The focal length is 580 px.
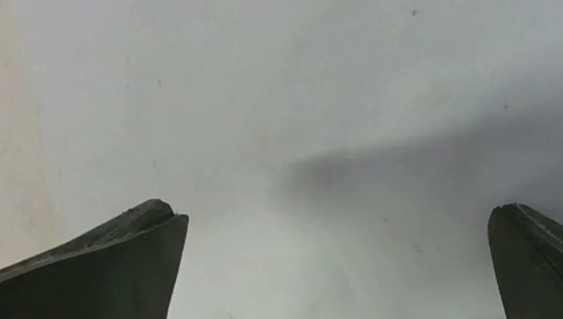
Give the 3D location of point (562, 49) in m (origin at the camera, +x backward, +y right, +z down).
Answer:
(-0.129, 0.067, -0.026)

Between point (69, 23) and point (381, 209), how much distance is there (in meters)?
0.146

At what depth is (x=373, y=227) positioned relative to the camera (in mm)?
170

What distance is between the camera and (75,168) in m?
0.248

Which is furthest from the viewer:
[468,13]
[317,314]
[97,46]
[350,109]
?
[97,46]

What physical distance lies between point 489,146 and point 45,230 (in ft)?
0.675

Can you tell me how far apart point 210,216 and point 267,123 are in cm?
4.4

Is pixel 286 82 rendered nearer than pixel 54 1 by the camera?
Yes

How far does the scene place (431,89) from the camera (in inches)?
5.92

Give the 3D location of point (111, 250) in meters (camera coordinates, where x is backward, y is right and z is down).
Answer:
(-0.111, -0.031, 0.017)

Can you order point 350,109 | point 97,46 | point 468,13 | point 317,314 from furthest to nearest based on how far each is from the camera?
point 97,46, point 317,314, point 350,109, point 468,13

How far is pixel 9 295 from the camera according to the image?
8.8 cm

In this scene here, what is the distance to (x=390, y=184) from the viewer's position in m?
0.163

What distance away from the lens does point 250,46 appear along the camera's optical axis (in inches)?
7.20

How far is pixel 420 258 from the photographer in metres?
0.163

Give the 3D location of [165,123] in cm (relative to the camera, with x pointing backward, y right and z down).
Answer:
(-21.2, -4.1, -1.3)

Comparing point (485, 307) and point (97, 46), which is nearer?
point (485, 307)

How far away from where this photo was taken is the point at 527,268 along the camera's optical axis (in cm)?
12.0

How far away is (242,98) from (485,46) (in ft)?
0.267

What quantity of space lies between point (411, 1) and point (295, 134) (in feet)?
0.180

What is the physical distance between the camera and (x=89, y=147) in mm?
241

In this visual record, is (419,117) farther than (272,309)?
No

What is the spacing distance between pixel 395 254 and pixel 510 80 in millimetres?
61
